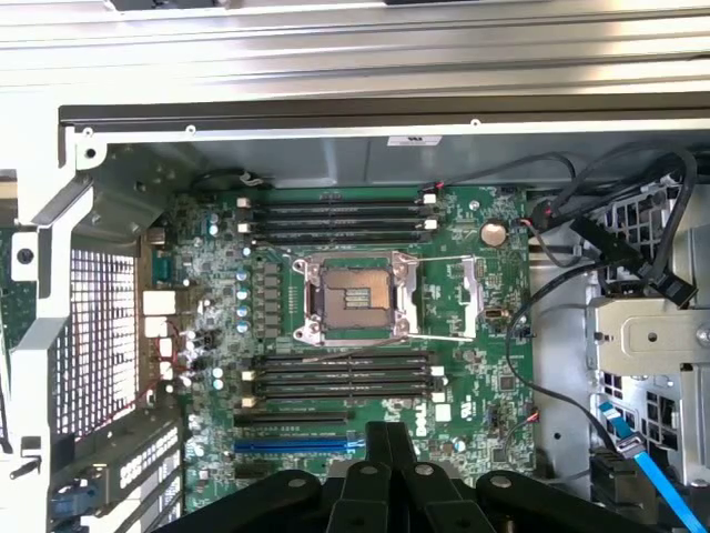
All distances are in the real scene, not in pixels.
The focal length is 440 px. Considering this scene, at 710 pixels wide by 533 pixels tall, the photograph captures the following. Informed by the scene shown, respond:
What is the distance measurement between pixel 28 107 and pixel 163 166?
0.08m

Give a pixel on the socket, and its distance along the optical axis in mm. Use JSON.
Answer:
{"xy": [352, 297], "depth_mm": 356}

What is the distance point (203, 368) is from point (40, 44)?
32.0 centimetres

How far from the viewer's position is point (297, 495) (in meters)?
0.10

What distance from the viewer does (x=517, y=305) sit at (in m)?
0.36

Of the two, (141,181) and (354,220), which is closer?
(141,181)

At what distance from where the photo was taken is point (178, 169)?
11.63 inches

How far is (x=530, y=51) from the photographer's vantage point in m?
0.38

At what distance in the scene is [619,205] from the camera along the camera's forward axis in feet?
1.11

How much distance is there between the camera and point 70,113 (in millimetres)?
208

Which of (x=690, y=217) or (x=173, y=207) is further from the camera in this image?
(x=173, y=207)

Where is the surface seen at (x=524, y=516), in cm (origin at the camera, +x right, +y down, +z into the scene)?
(3.7, 5.3, 9.3)

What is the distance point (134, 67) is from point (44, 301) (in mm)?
255

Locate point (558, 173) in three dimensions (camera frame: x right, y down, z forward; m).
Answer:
(0.147, -0.070, 0.311)

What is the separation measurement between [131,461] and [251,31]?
1.158 ft

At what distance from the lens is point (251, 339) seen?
0.36 m

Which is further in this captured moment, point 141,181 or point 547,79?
point 547,79

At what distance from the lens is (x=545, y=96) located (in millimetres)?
209
